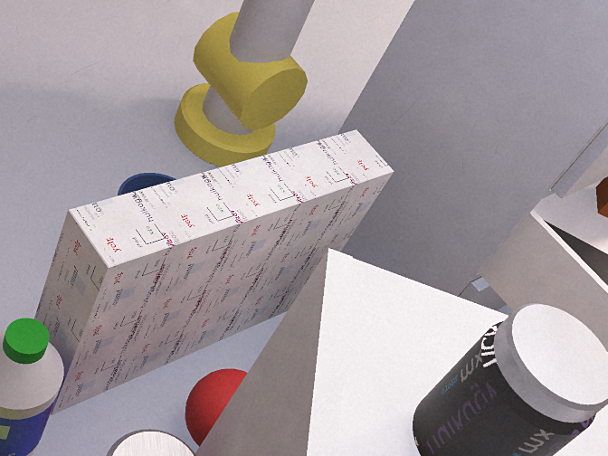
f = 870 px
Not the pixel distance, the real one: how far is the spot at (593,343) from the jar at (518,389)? ~0.053 metres.
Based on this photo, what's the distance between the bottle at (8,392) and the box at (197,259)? ~0.168 metres.
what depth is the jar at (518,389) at ~0.402 metres.
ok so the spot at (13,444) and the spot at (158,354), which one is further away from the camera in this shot The spot at (158,354).
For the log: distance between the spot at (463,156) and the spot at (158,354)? ~0.331 metres.
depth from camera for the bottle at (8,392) ~0.605 metres.
